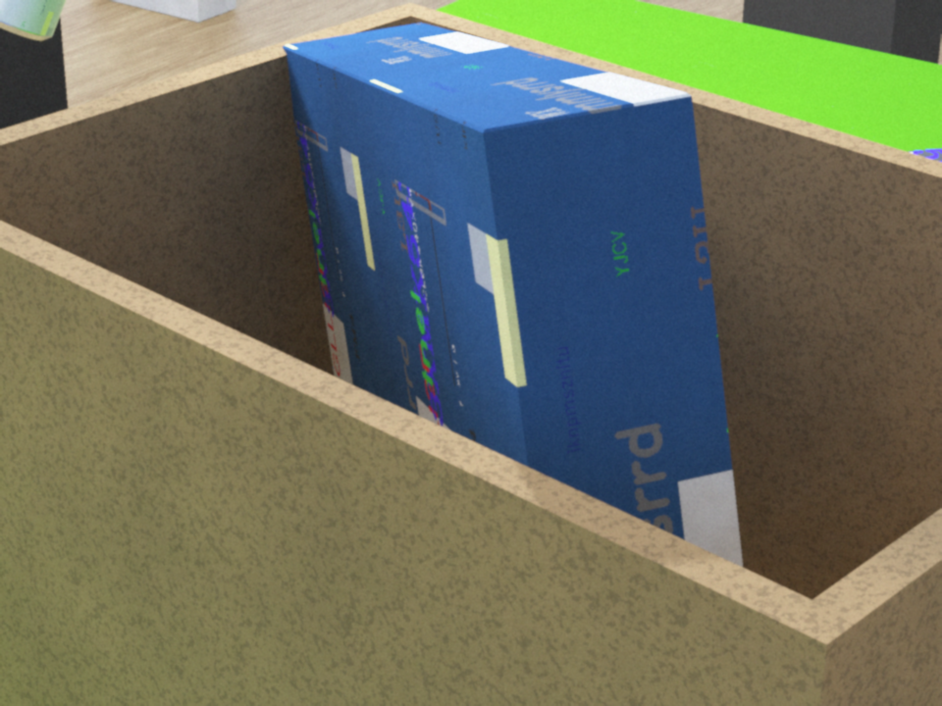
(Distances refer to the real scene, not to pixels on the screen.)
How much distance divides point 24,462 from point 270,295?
18.3cm

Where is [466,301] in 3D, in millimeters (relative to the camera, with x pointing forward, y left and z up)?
(571, 1, 14)

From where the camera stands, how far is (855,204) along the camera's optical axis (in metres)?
0.707

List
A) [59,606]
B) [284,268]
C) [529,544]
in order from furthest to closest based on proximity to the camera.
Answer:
[284,268] > [59,606] > [529,544]

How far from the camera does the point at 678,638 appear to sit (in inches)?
18.66

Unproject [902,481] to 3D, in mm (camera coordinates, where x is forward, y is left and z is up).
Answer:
(733, -153, -46)

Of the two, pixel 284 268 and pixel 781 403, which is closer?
pixel 781 403

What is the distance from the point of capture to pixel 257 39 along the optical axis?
397.9 centimetres

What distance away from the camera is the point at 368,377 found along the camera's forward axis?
74.8 cm

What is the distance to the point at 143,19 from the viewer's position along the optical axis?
4085 millimetres

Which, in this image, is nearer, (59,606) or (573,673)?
(573,673)

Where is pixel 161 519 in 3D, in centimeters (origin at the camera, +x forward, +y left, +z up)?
(61.1, 9.2, -4.9)

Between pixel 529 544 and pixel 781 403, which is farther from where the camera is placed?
pixel 781 403

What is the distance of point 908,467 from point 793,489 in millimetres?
54

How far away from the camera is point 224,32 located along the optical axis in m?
4.014

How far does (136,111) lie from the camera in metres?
0.737

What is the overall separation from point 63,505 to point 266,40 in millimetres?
3400

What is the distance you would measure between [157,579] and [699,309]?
19.3 centimetres

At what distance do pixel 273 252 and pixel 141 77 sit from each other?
3049 mm

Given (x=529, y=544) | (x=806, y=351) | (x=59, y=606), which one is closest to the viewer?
(x=529, y=544)

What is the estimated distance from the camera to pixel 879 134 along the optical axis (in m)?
1.324

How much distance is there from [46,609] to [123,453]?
9.2 cm

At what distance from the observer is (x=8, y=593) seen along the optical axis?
0.693 metres
